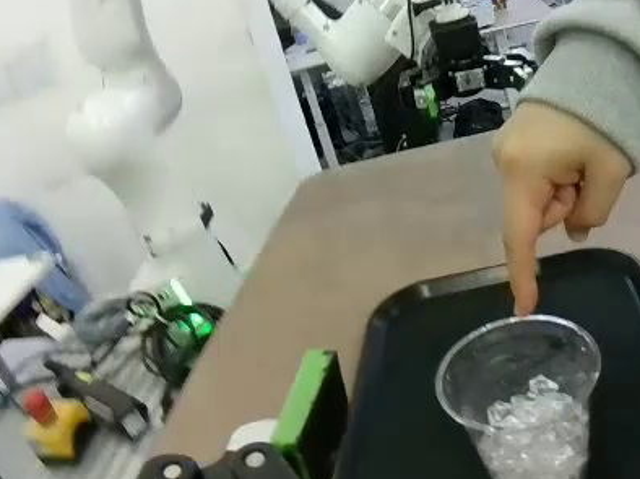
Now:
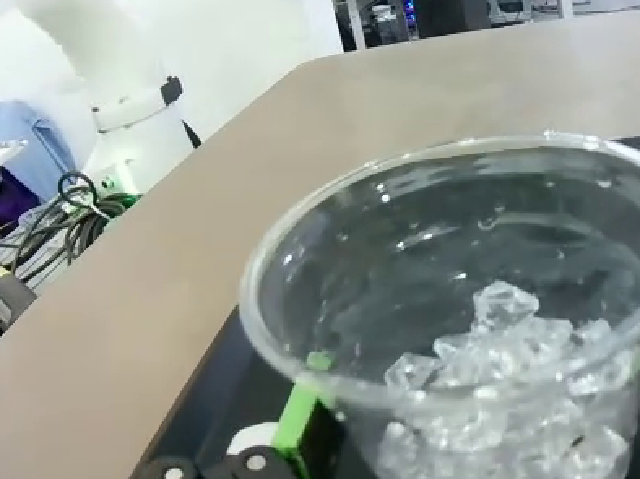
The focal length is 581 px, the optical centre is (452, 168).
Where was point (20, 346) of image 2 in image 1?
[182, 437]
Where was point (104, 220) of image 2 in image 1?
[166, 326]
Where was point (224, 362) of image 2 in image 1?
[353, 423]
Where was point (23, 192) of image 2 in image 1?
hidden
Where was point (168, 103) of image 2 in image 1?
[205, 226]
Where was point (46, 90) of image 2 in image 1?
[31, 186]
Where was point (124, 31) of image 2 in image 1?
[166, 174]
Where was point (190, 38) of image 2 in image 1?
[170, 133]
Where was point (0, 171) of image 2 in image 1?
out of view
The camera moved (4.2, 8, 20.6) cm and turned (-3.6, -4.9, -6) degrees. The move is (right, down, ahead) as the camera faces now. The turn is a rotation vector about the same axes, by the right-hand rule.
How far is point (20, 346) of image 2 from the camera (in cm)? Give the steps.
Match in image 1: (182, 437)
Lens distortion: too large to triangulate
Depth ≈ 28.3 cm
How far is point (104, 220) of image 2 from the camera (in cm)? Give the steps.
Match in image 1: (166, 326)
Lens distortion: too large to triangulate
Depth ≈ 60.0 cm
